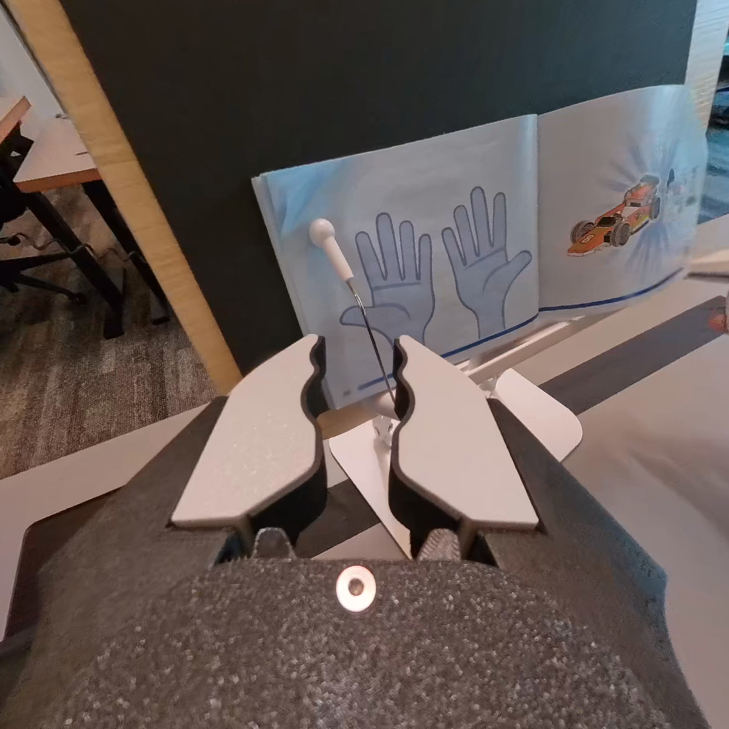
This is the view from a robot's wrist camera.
> Using depth, how far is pixel [545, 381] from pixel [273, 363] (metres)? Leave out the unit.
0.364
> What is the depth value of pixel [273, 363] (metres)? Leave out the unit.
0.106
> How far is pixel [444, 373] from me, looking through this camera (metres)? Leave out the unit.
0.104
